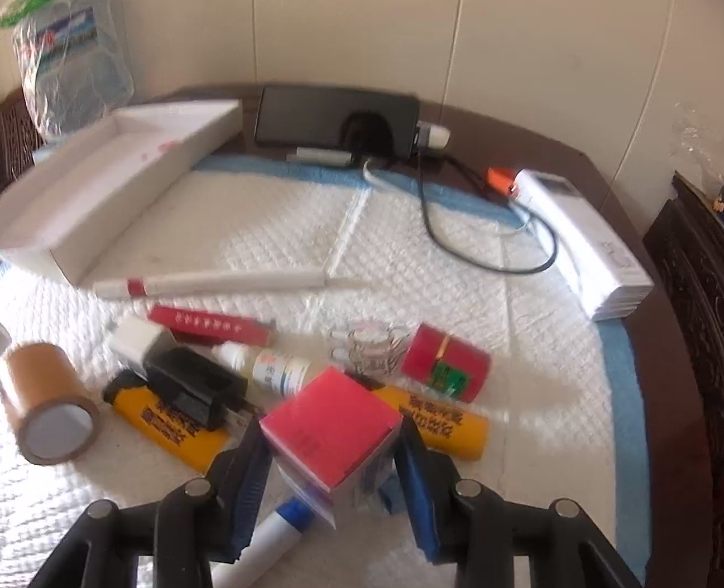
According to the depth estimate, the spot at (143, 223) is 9.7 inches from the camera.
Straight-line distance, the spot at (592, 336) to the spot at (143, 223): 14.4 inches.
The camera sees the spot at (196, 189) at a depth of 11.1 inches.
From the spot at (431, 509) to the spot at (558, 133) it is 27.3 inches.
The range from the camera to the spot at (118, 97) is 21.3 inches.
